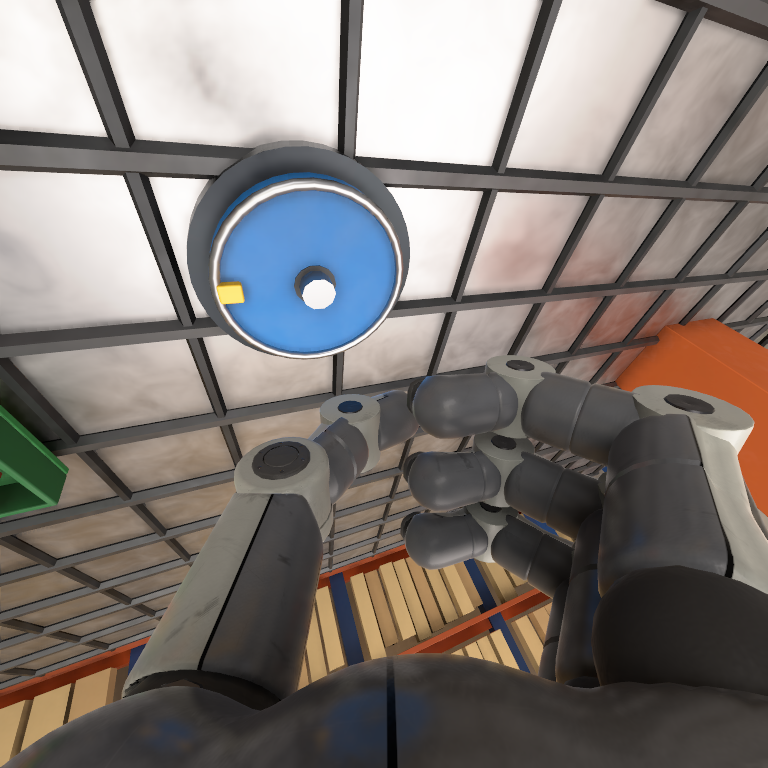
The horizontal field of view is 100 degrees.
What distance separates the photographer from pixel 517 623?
219.0 cm

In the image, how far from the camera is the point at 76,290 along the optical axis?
24.6cm

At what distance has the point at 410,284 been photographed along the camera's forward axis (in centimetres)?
35.1

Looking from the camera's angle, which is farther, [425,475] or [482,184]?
[482,184]

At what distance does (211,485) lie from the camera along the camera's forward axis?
18.18 inches

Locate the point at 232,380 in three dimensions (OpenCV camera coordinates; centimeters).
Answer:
(-16.9, -0.4, 35.8)

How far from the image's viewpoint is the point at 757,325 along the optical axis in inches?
30.47

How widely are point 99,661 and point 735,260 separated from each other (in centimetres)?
320.8

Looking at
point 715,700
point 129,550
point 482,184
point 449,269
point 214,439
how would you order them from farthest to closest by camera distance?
point 129,550 → point 214,439 → point 449,269 → point 482,184 → point 715,700

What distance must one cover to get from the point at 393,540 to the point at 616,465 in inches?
42.56

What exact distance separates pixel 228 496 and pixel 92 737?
0.56 m

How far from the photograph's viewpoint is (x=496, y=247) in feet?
1.17

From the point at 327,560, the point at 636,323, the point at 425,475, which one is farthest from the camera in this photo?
the point at 327,560

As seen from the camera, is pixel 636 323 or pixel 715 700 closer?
pixel 715 700

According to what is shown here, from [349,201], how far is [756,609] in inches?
10.51

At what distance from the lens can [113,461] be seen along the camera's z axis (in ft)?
1.25

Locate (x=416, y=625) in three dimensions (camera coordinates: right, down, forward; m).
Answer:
(0.212, 1.576, 2.094)

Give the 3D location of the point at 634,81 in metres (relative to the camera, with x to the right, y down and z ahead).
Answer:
(0.220, -0.265, 0.281)

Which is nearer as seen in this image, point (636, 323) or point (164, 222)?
point (164, 222)

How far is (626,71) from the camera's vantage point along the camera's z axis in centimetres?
27.3

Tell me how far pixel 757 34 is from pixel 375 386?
491 millimetres

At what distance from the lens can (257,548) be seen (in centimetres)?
7.3

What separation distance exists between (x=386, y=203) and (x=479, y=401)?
230 mm
